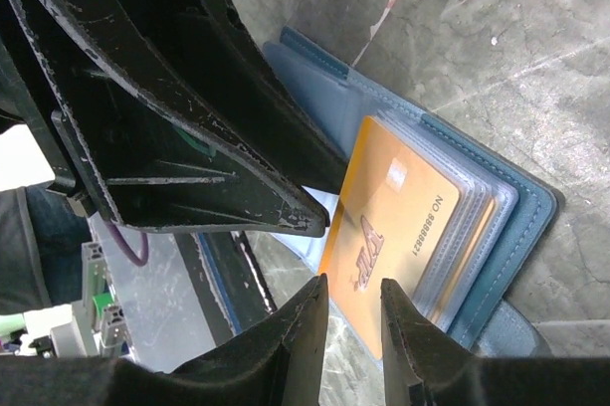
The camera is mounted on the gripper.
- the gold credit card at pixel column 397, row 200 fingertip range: 3.5 centimetres
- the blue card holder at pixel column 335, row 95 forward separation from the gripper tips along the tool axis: 8.2 centimetres
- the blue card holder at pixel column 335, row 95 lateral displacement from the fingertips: left 0.9 centimetres
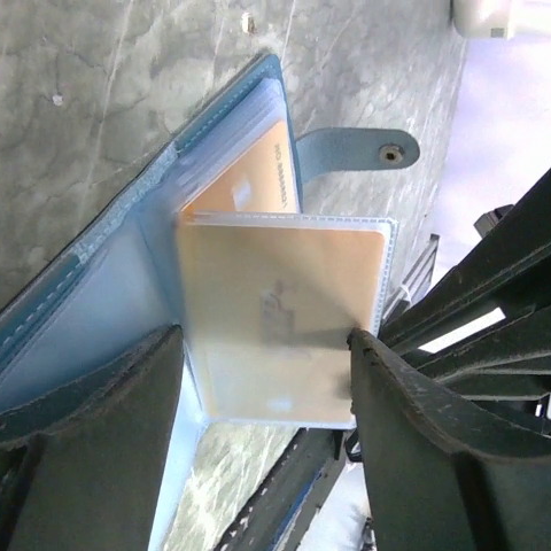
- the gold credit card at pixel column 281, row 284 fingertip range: 2.0 centimetres
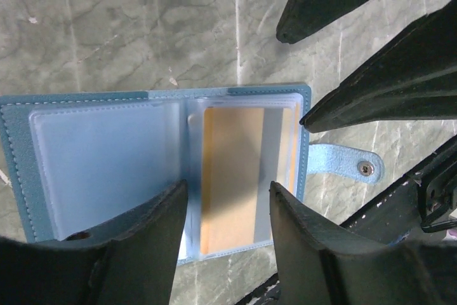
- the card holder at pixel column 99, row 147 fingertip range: 6.6 centimetres
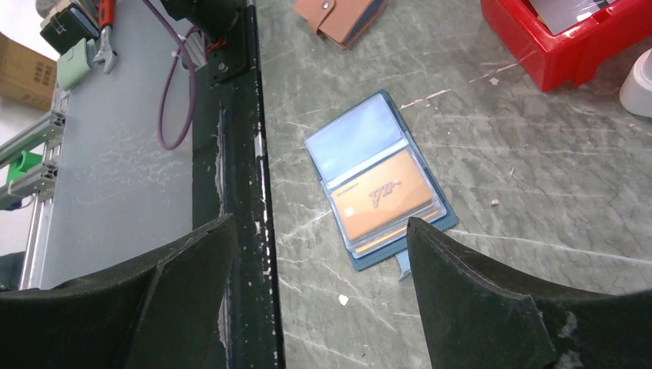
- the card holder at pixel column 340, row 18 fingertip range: 31.0 centimetres
